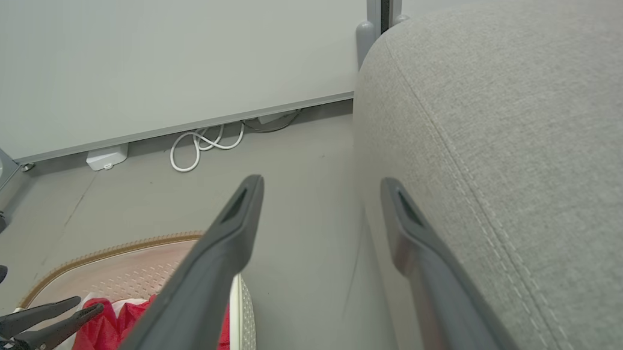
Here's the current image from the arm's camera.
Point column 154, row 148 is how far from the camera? 82.0 cm
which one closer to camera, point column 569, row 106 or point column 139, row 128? point column 569, row 106
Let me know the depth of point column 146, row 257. 41.6 cm
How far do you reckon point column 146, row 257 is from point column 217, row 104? 40.7 cm
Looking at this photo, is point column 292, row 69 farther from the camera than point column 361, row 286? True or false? true
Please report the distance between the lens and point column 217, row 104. 70.8 cm
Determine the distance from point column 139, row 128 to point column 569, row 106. 81.4 cm
